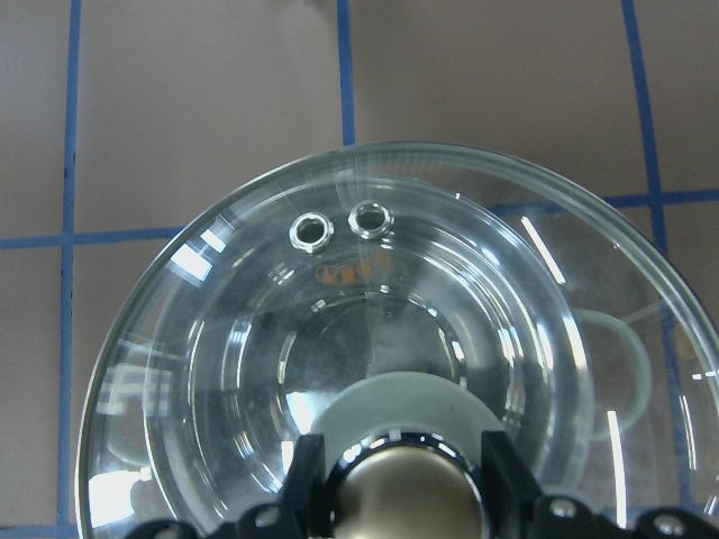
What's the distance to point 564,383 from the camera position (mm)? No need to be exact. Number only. 210
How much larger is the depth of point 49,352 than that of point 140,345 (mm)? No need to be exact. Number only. 213
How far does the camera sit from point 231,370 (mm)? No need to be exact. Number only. 221
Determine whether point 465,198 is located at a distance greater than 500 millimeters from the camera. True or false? false
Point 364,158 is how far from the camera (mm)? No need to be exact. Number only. 209
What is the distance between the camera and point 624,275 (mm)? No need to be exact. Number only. 196
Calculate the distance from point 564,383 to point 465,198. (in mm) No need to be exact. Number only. 85
